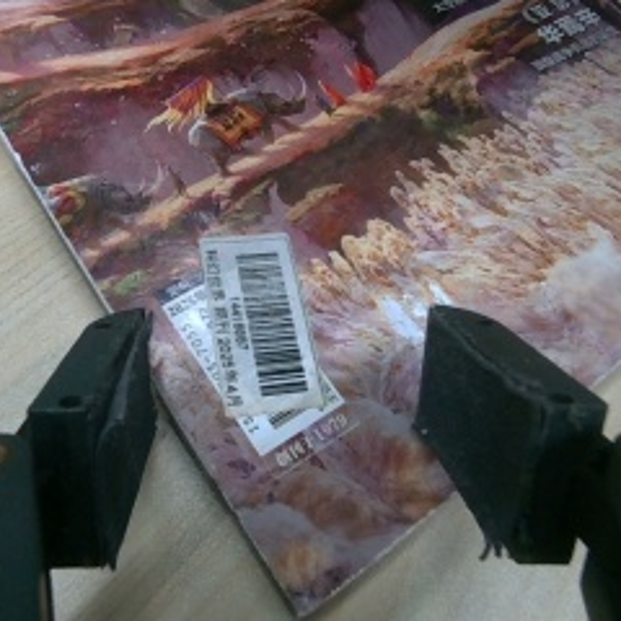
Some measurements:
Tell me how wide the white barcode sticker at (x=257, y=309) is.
1.9 centimeters
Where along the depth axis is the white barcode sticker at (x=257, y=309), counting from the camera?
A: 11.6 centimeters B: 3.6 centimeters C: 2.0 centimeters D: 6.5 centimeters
A
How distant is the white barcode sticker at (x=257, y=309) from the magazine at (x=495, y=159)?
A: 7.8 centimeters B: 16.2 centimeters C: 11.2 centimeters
A
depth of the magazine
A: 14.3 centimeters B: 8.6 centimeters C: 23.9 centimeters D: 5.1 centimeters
A
